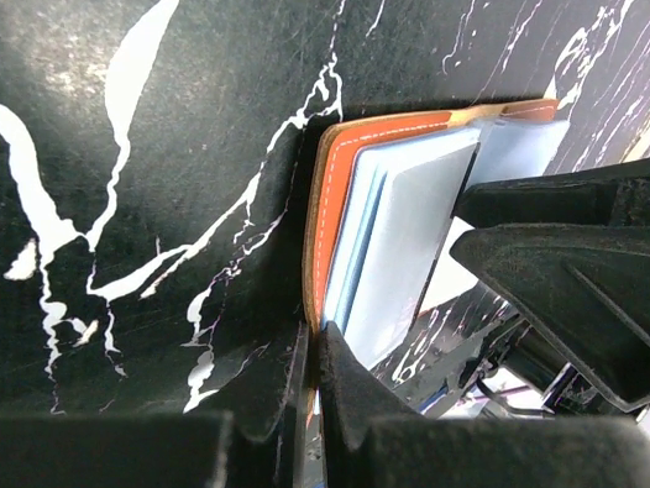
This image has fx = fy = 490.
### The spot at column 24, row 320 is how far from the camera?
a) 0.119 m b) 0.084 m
b

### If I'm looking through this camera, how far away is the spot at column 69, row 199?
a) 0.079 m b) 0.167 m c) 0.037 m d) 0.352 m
a

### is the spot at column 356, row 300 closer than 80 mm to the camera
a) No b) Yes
a

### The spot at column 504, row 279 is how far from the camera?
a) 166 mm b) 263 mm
a

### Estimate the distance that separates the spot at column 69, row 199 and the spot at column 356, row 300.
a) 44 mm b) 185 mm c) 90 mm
c

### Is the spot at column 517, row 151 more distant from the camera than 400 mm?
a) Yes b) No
b

